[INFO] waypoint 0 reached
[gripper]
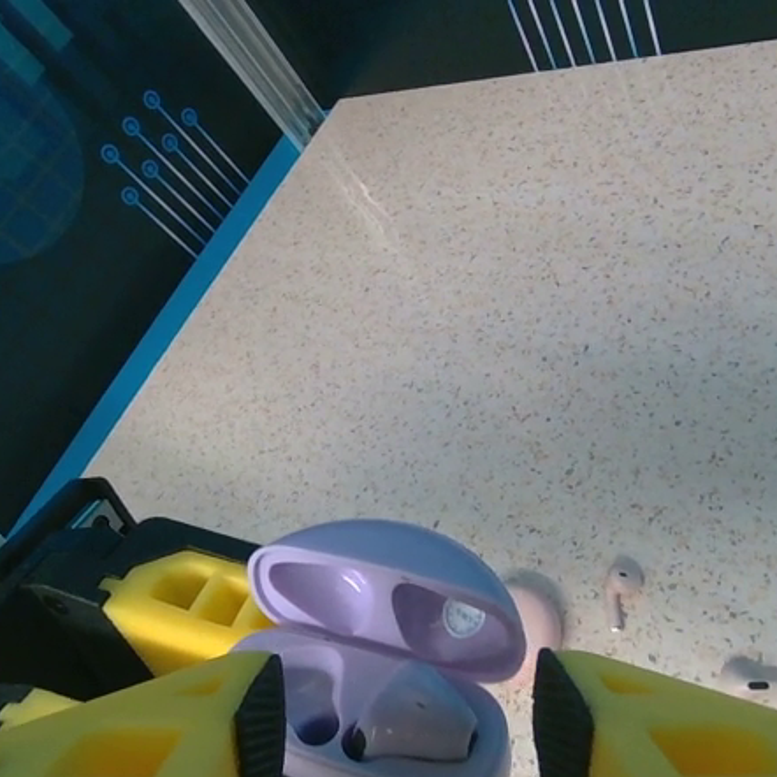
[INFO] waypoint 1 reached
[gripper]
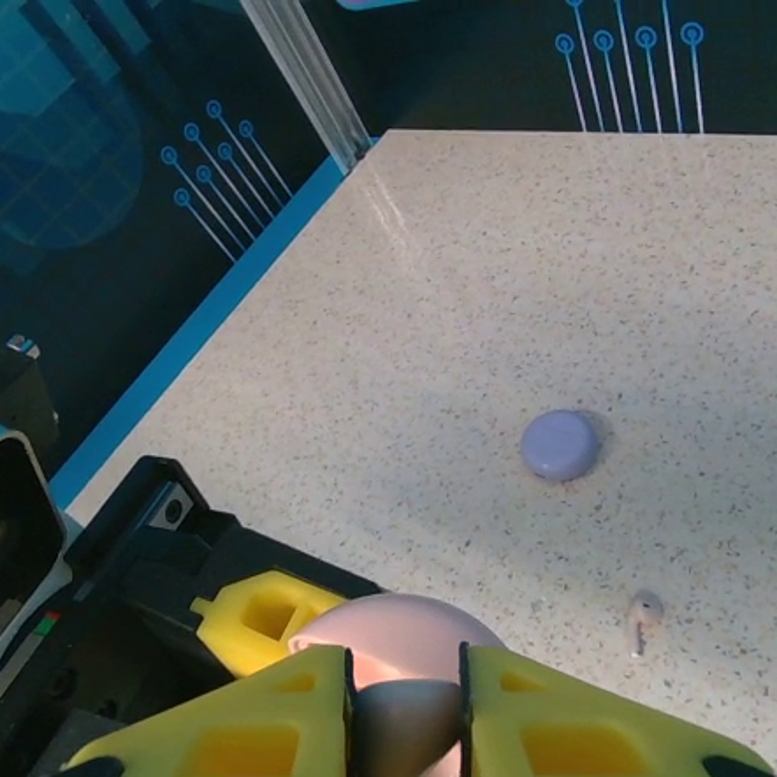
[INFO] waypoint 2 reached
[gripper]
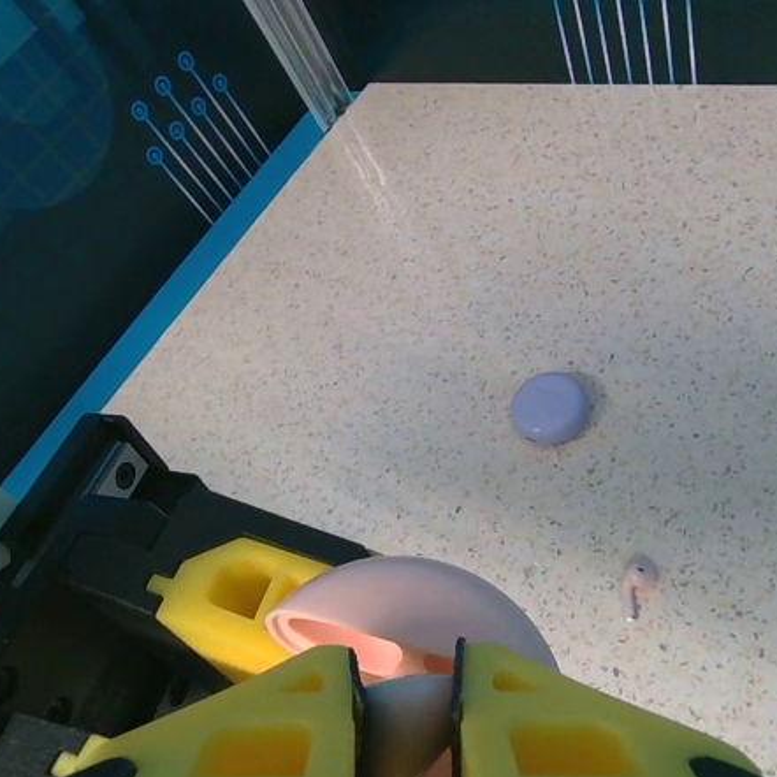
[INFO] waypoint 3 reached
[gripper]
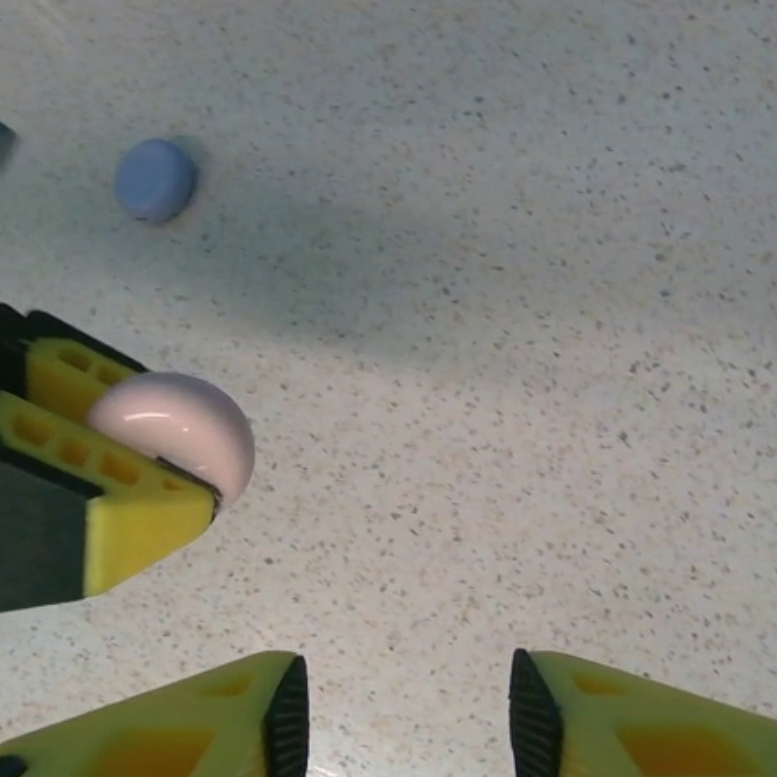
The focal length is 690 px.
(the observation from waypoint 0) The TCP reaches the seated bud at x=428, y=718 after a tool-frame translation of zero centimetres right, one centimetre down and zero centimetres forward.
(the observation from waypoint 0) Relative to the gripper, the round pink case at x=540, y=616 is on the right.
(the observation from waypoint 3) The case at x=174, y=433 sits twelve centimetres from the gripper's fingertips.
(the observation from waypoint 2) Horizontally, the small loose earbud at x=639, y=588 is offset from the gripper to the right.
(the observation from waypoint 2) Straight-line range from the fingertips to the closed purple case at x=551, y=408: thirty-five centimetres.
